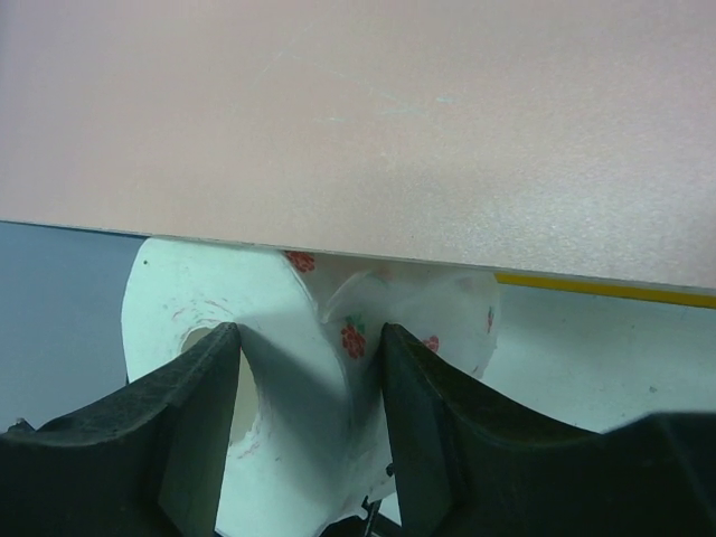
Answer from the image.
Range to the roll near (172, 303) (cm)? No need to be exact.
16cm.
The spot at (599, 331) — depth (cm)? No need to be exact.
44cm.
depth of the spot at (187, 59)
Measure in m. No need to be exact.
0.14m.
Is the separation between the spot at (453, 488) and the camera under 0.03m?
No.
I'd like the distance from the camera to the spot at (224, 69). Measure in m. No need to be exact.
0.13m.
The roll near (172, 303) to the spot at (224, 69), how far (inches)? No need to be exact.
3in.
